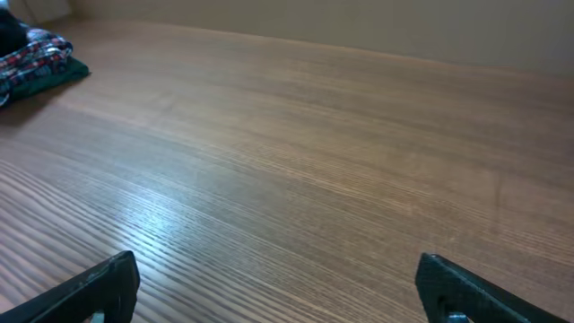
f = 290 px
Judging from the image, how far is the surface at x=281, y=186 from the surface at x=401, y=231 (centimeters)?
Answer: 12.8cm
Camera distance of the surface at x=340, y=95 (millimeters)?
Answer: 453mm
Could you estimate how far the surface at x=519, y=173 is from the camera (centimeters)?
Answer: 31.8cm
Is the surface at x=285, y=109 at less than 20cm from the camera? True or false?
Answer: false
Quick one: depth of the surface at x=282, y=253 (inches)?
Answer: 10.2in
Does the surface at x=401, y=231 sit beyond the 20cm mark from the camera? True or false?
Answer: true
